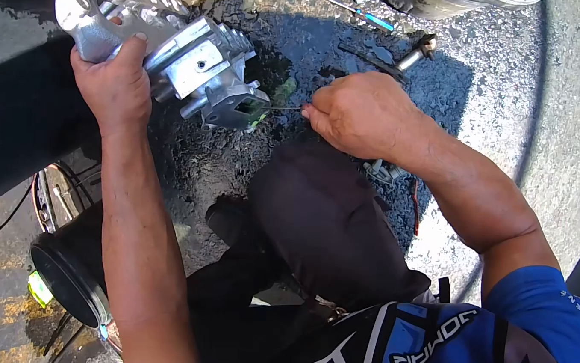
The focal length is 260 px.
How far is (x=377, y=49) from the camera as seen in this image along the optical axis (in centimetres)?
52.0

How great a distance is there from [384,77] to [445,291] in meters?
0.40

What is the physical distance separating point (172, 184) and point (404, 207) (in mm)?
654

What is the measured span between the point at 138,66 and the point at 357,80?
21.1 centimetres

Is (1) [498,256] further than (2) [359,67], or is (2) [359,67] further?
(2) [359,67]

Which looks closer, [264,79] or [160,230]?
[160,230]

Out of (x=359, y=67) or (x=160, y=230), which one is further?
(x=359, y=67)

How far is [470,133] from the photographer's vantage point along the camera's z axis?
557 mm

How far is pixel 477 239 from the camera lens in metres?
0.24

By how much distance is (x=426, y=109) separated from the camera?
1.819 ft

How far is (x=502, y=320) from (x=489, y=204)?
0.13 metres

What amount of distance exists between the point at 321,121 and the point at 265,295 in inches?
32.54

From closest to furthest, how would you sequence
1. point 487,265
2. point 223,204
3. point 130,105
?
1. point 130,105
2. point 487,265
3. point 223,204

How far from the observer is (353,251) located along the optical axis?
332mm

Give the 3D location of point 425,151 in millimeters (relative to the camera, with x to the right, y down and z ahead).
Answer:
(129, -29, 226)

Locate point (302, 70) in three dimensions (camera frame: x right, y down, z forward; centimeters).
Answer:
(2.7, -25.0, 55.8)

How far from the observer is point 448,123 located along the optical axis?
55.7 cm

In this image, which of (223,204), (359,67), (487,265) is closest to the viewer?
(487,265)

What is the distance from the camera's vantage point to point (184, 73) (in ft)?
0.80

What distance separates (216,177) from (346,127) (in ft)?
1.67

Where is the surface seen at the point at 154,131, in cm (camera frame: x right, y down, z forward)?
(-37.4, -13.8, 64.7)

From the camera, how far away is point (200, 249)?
806mm

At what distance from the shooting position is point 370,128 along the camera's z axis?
0.770 feet
